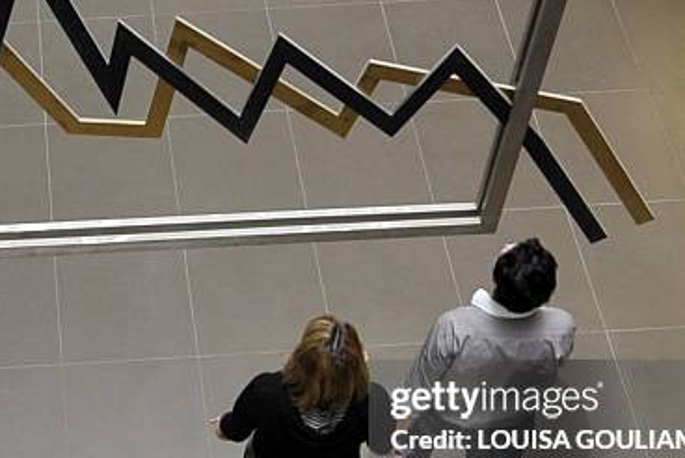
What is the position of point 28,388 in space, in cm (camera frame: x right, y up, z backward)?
(-93, -47, -448)

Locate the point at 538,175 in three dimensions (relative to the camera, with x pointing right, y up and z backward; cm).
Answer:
(66, 18, -519)

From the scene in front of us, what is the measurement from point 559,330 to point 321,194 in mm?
1529

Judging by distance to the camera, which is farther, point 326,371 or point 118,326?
point 118,326

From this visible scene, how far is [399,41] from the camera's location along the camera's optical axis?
219 inches

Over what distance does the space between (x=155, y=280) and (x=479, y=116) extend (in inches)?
52.6

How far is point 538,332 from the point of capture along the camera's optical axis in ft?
12.1

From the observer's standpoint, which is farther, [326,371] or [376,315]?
[376,315]

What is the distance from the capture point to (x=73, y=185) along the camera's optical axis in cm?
498

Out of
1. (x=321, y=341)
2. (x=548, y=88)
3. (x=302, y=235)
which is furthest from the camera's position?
(x=548, y=88)

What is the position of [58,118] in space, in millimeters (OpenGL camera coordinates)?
(-693, 271, -3708)

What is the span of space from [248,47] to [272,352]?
1.33m

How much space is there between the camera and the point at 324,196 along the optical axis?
5.04 meters

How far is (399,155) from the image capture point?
17.0 feet

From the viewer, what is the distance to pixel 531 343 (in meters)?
3.68

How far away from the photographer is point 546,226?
16.6ft

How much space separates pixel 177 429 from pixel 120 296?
1.69 ft

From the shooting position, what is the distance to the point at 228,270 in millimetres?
4807

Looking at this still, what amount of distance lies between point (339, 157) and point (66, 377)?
124 centimetres

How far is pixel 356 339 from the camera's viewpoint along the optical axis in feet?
10.9

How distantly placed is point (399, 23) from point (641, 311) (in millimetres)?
1459

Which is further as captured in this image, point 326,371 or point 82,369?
point 82,369

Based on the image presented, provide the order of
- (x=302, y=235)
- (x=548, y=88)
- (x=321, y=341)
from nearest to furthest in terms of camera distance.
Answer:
(x=321, y=341) → (x=302, y=235) → (x=548, y=88)
